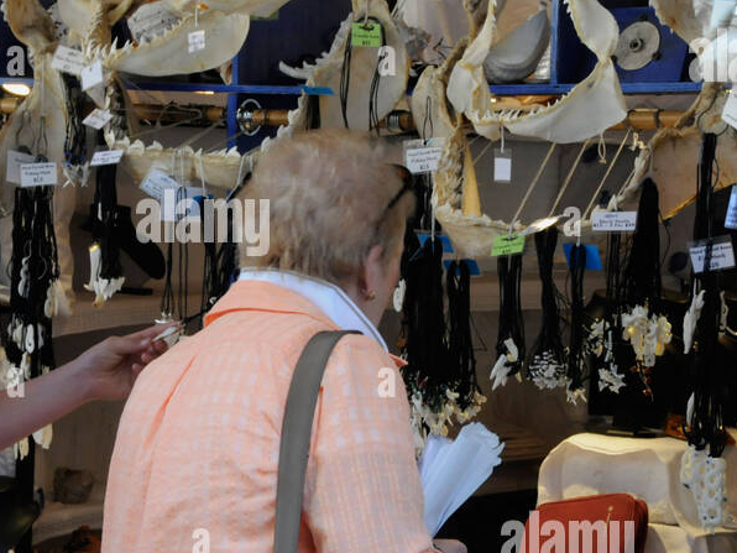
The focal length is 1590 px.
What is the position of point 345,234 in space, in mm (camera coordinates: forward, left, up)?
(2234, 32, 59)

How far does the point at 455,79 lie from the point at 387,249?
1747 mm

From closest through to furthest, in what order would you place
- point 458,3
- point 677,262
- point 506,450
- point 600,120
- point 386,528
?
1. point 386,528
2. point 600,120
3. point 458,3
4. point 677,262
5. point 506,450

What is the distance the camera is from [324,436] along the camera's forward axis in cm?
208

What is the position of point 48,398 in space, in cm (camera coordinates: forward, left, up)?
(285, 58, -22)

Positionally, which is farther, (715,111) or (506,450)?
(506,450)

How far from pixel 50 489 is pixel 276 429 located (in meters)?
5.06

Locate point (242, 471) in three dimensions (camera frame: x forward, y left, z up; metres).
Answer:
(2.10, 0.17, -0.26)

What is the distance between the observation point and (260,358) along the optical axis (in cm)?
213

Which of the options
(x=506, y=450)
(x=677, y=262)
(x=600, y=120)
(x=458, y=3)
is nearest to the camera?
(x=600, y=120)

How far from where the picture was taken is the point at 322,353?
2106 mm

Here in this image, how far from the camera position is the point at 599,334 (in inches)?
191

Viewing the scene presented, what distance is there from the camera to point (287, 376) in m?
2.11

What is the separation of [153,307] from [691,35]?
3634 mm

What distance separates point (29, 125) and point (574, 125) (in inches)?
61.3

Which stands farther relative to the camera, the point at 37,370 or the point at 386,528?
the point at 37,370

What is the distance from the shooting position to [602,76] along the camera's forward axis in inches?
144

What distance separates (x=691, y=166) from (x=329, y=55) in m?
1.13

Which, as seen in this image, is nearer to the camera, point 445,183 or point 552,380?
point 445,183

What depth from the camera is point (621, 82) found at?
4054 mm

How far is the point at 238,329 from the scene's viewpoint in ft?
7.23

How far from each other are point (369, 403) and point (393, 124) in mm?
2291

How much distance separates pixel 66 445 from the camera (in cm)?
747
